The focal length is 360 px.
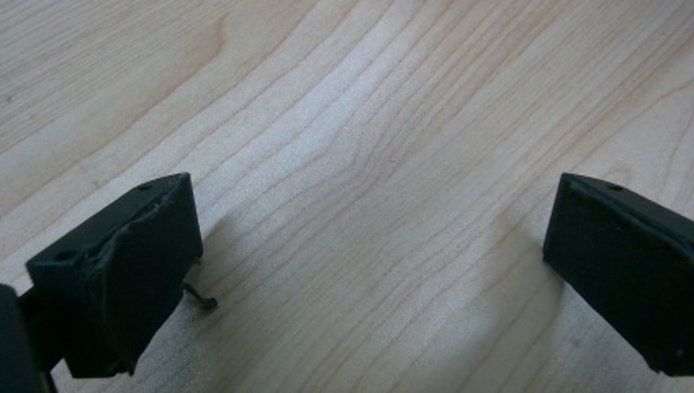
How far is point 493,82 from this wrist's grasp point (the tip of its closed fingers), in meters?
0.06

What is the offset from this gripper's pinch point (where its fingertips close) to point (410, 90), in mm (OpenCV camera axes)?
(10, -41, 3)

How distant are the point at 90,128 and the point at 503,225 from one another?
126 mm

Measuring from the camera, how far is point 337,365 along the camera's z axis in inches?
3.31

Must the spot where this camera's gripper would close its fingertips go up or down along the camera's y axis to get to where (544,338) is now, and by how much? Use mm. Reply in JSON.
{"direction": "down", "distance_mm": 28}

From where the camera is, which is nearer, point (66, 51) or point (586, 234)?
point (586, 234)

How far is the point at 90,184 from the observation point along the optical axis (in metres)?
0.10

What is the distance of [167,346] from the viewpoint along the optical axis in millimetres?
85

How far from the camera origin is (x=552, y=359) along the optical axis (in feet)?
0.28

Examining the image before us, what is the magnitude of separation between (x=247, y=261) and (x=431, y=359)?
0.170 feet

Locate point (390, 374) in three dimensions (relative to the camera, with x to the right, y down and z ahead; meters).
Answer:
(0.011, 0.042, 0.083)

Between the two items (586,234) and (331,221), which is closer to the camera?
(586,234)

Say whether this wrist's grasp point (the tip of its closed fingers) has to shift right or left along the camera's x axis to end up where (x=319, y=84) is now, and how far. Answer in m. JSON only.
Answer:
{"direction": "left", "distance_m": 0.019}

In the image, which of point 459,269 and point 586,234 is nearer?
point 586,234

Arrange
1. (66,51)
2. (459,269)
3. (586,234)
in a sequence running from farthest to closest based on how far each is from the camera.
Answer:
1. (66,51)
2. (459,269)
3. (586,234)

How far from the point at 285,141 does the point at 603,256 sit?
84mm

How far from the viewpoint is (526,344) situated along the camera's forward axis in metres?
0.09

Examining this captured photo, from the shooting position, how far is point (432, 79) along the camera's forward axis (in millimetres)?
117

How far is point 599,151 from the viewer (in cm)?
10.7

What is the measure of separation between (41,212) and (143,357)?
51mm

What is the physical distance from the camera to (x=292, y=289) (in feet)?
0.30

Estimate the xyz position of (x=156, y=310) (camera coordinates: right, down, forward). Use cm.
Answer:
(-3.7, 2.3, 6.9)

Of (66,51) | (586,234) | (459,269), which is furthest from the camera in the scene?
(66,51)

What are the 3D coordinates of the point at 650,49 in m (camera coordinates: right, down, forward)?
(0.107, -0.051, 0.123)

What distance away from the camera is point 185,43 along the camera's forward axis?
0.12m

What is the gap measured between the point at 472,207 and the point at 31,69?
148 millimetres
